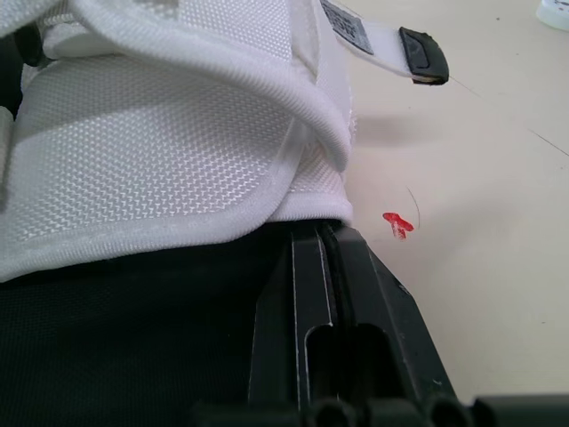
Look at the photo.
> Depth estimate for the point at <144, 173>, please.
Around 7.1 cm.
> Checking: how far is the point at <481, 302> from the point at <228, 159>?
Around 8.7 cm.
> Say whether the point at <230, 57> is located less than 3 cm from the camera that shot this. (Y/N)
N.
